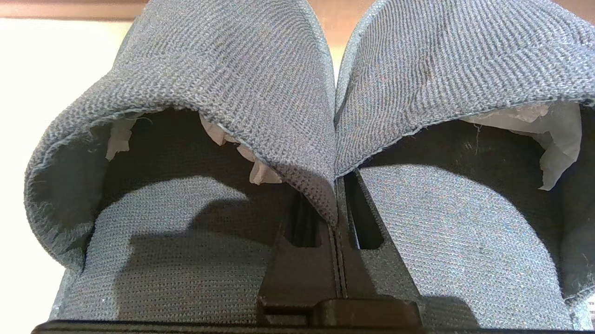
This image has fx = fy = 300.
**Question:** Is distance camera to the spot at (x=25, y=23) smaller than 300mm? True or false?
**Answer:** false

